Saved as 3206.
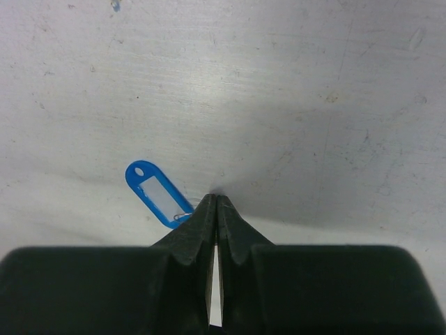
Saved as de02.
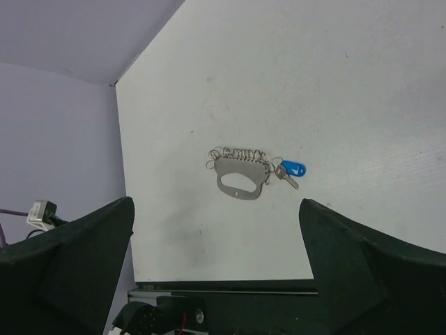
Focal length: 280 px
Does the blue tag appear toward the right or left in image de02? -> Right
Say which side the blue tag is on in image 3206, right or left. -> Left
